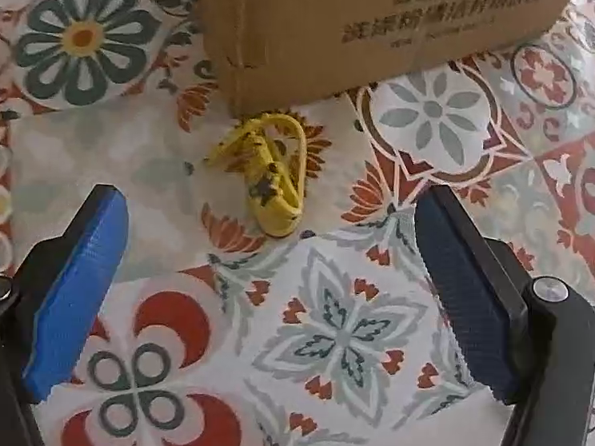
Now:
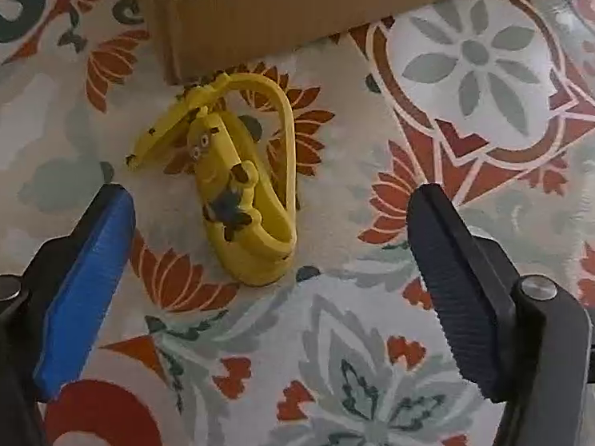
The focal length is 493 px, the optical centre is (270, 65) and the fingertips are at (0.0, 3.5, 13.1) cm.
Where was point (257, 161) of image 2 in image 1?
[283, 164]
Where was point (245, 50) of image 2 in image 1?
[279, 100]
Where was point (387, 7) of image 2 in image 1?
[372, 77]
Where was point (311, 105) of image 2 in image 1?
[318, 136]
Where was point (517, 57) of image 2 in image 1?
[463, 113]
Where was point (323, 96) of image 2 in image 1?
[326, 131]
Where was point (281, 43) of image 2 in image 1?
[301, 97]
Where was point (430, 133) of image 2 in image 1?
[393, 159]
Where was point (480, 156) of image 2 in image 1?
[426, 175]
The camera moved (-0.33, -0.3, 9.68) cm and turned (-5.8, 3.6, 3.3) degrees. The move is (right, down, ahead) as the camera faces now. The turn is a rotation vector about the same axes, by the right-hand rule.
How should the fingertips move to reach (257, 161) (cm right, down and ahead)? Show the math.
Match in image 1: (283, 164)
Lens distortion: small
With the camera's turn undone = (283, 164) rotated by (5.8, -3.6, -3.3) degrees = (256, 113)
Disparity in y = 113 - 161 = -48 px
Pixels from centre = 113 - 65 = 48 px
Depth = (focal length * move down - pixels from centre * move ahead) / disparity = (493 * (-0.3) - 48 * 9.68) / (-48) = (-147.9 - 464.64) / (-48) = -612.54 / (-48) = 12.8 cm
Right of the camera = (x - centre x) * depth / focal length = (257 - 270) * 12.8 / 493 = -0.3 cm
Down from the camera = (y - centre y) * depth / focal length = (161 - 65) * 12.8 / 493 = 2.5 cm
Offset = (right, down, depth) - fingertips = (-0.3, 2.5, 12.8) - (0.0, 3.5, 13.1) = (-0.3, -1.0, -0.3) cm
Between the fingers? yes
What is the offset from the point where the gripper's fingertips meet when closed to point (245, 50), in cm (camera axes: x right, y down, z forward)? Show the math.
Match in image 1: (279, 100)
Lens distortion: small
With the camera's turn undone = (279, 100) rotated by (5.8, -3.6, -3.3) degrees = (249, 50)
Disparity in x = 249 - 245 = 4 px, too small to triangulate
Estimated depth: about 15.1 cm
Right of the camera = (x - centre x) * depth / focal length = (245 - 270) * 15.1 / 493 = -0.8 cm
Down from the camera = (y - centre y) * depth / focal length = (50 - 65) * 15.1 / 493 = -0.5 cm
Offset = (right, down, depth) - fingertips = (-0.8, -0.5, 15.1) - (0.0, 3.5, 13.1) = (-0.8, -4.0, 2.0) cm
Between the fingers? no
